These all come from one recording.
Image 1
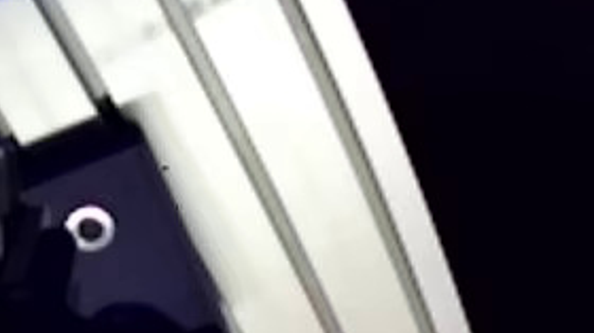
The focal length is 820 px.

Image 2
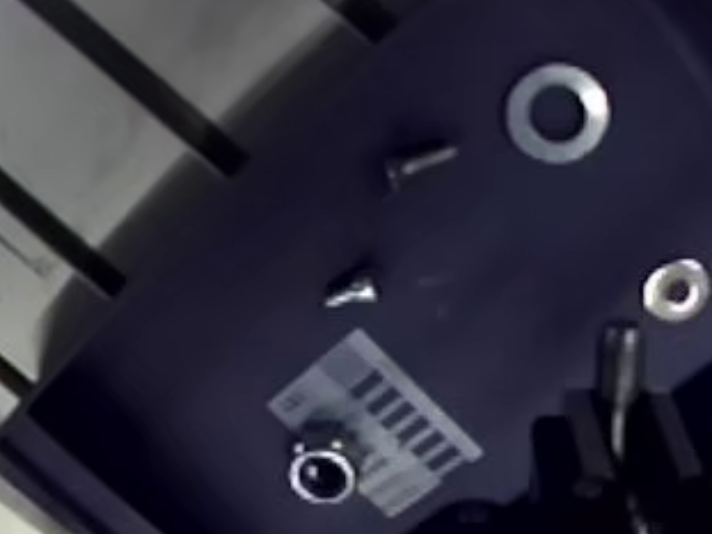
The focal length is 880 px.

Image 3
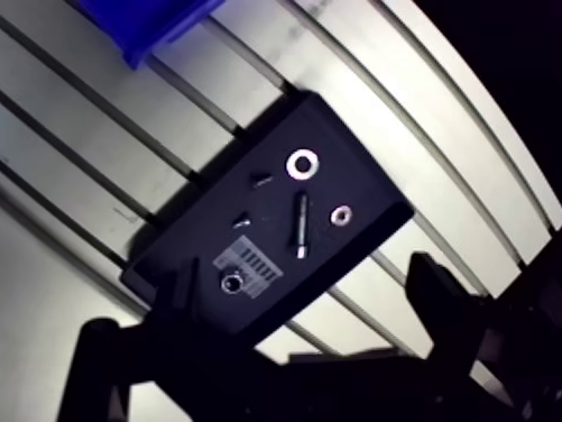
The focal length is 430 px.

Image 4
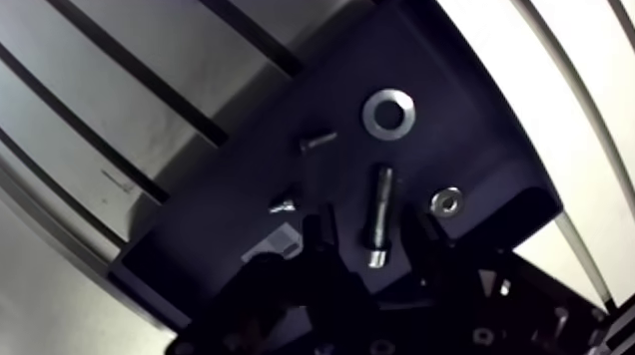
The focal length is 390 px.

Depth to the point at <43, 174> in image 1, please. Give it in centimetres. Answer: 36.1 cm
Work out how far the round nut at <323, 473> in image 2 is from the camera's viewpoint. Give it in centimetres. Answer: 23.7 cm
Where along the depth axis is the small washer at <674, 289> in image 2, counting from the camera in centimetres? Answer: 21.2 cm
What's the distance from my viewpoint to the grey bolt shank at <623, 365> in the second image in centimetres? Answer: 16.3 cm
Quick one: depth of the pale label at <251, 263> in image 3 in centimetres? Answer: 35.6 cm
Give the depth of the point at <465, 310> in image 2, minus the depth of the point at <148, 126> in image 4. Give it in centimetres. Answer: 4.1 cm
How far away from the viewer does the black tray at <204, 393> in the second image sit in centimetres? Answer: 23.7 cm
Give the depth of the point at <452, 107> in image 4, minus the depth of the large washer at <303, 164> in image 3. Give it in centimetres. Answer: -16.7 cm
